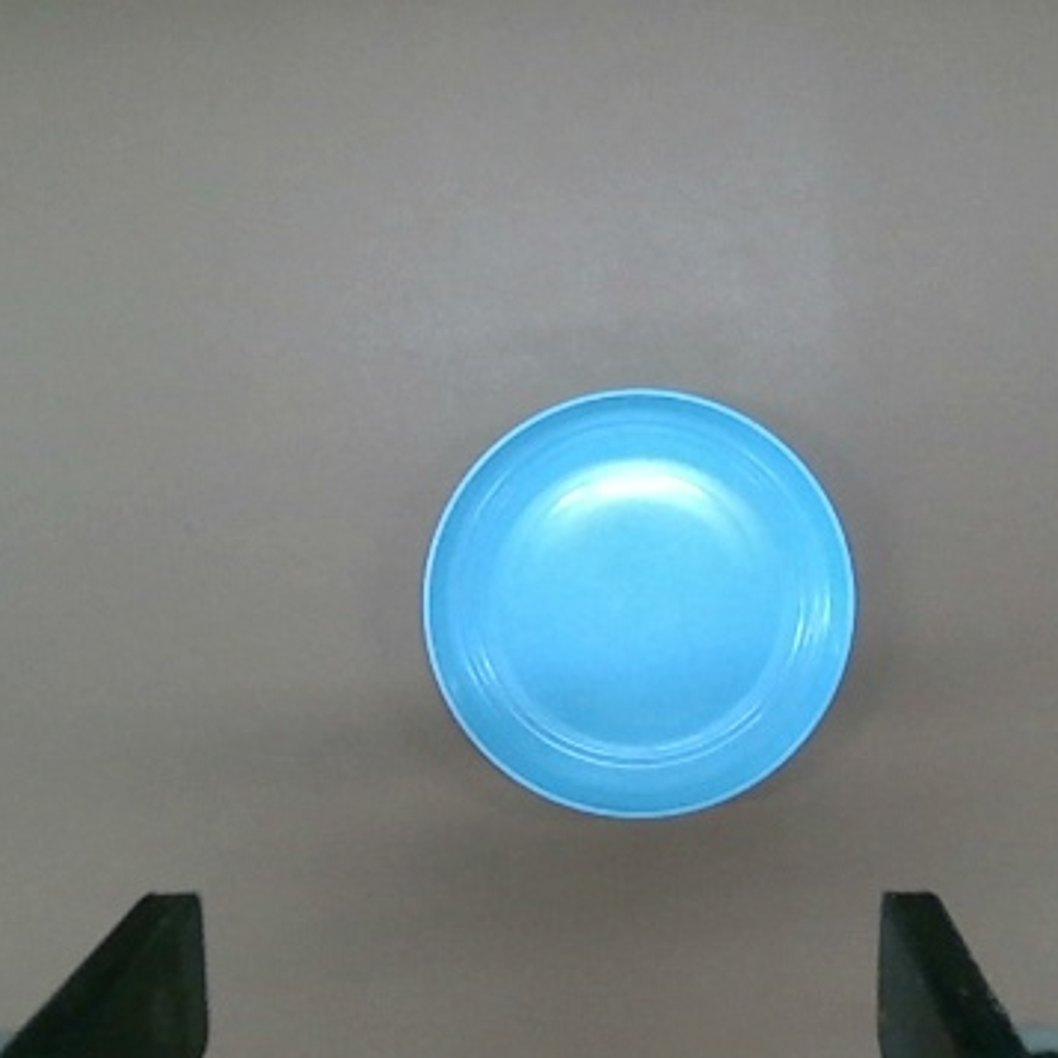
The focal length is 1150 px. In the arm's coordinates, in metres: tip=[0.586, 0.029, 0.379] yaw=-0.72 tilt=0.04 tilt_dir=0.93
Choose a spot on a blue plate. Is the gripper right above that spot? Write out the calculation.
Blue plate: at (638, 582)
Where the gripper would land: (599, 578)
Offset right in the image ≈ 0.019 m
Offset up in the image ≈ -0.002 m
Image right, in the arm's axes = (cos(yaw), sin(yaw)) = (cos(-0.72), sin(-0.72)) = (0.752, -0.659)
Image up, in the arm's axes = (-sin(yaw), cos(yaw)) = (0.659, 0.752)
Move = offset right × image right + offset up × image up = 0.019 × (0.752, -0.659) + (-0.002) × (0.659, 0.752) = (0.013, -0.014) m
Target = tip + move = (0.586, 0.029) + (0.013, -0.014) = (0.599, 0.015) m
Length of the move = √(0.013² + (-0.014)²) = 0.019 m
Lined up (within 0.02 m)? 0.019 < 0.02, so yes
